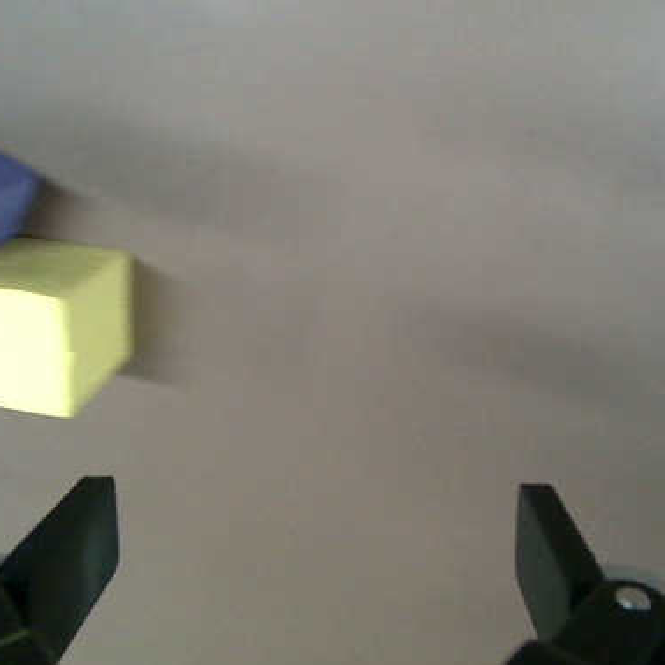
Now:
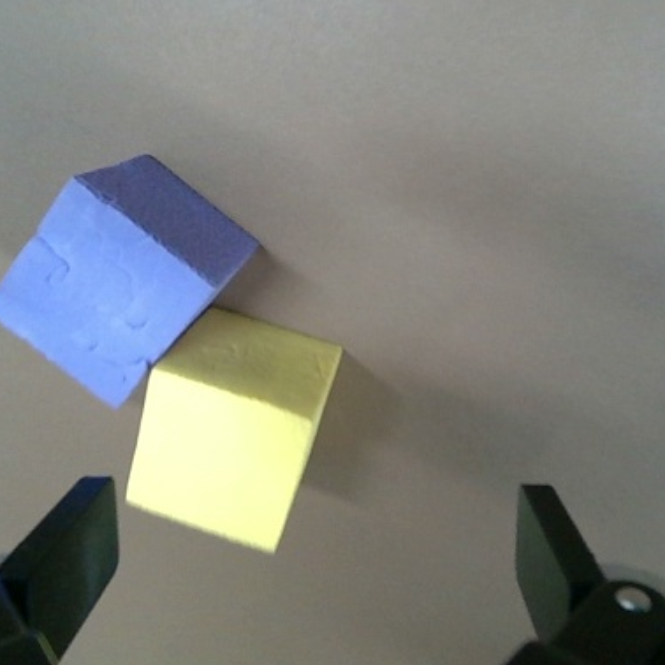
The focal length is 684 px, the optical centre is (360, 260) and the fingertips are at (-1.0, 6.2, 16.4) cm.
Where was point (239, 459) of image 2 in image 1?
[17, 343]
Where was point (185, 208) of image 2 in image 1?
out of view
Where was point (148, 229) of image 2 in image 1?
out of view
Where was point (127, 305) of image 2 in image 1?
out of view
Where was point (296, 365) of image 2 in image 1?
[69, 265]
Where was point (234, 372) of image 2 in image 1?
[5, 274]
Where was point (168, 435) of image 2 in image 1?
out of view
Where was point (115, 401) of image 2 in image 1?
out of view
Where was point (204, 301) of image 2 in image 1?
out of view
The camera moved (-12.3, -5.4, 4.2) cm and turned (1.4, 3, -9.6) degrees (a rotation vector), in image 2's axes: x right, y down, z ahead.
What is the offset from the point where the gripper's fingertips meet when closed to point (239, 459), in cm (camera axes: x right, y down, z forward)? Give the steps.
Same point in image 1: (17, 343)
Lens distortion: small
With the camera's turn undone = (17, 343) rotated by (-1.4, -3, 9.6) degrees = (-41, 299)
Parallax in x = -41 - 239 = -280 px
Pixels from centre = -41 - 360 = -401 px
Depth = (focal length * move right - pixels from centre * move ahead) / parallax = (684 * (-12.3) - (-401) * 4.2) / (-280) = (-8413.2 - (-1684.2)) / (-280) = -6729 / (-280) = 24.0 cm
Right of the camera = (x - centre x) * depth / focal length = (239 - 360) * 24.0 / 684 = -4.2 cm
Down from the camera = (y - centre y) * depth / focal length = (459 - 260) * 24.0 / 684 = 7.0 cm
From the fingertips = (right, down, depth) - fingertips = (-4.2, 7.0, 24.0) - (-1.0, 6.2, 16.4) = (-3.2, 0.8, 7.6) cm
Would closing now pinch that exact spot? no
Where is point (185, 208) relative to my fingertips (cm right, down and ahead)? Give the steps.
Same point in image 1: out of view, so can't triangulate
Estimated depth: about 25.9 cm
Right of the camera = (x - centre x) * depth / focal length = (185 - 360) * 25.9 / 684 = -6.6 cm
Down from the camera = (y - centre y) * depth / focal length = (208 - 260) * 25.9 / 684 = -2.0 cm
From the fingertips = (right, down, depth) - fingertips = (-6.6, -2.0, 25.9) - (-1.0, 6.2, 16.4) = (-5.6, -8.2, 9.5) cm
Would closing now pinch that exact spot? no
